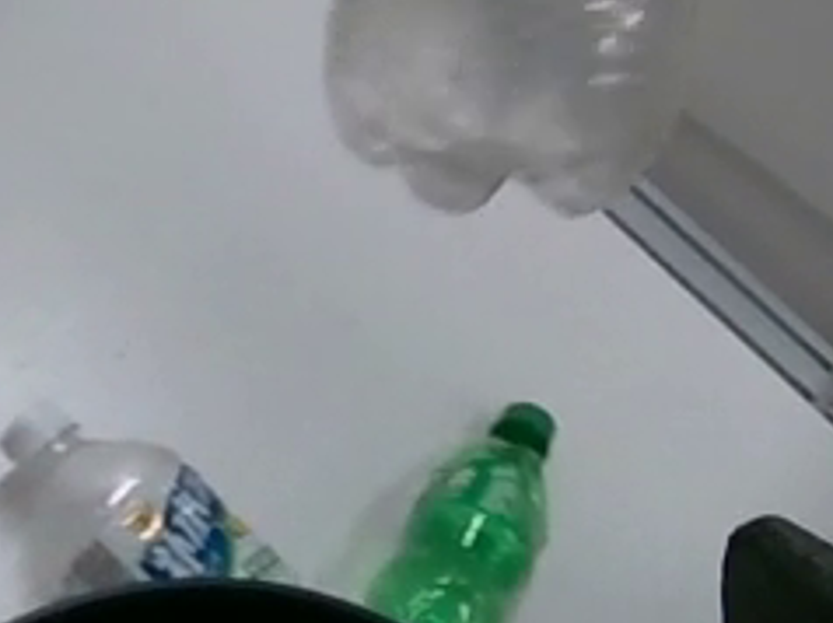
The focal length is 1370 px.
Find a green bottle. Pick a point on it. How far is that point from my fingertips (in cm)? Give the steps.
Where the fingertips would meet: pixel (306, 543), depth ~ 14.9 cm
Green bottle: pixel (470, 547), depth ~ 61.8 cm
Forward = object depth - fingertip depth = 61.8 - 14.9 = 46.9 cm
Right of the fingertips ~ 5.6 cm
Down from the fingertips ~ 5.3 cm
Distance = sqrt(forward**2 + right**2 + down**2) = sqrt(46.9**2 + 5.6**2 + 5.3**2) = 47.5 cm
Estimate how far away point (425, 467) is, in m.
0.680
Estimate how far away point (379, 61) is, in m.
0.225
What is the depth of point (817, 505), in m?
0.759
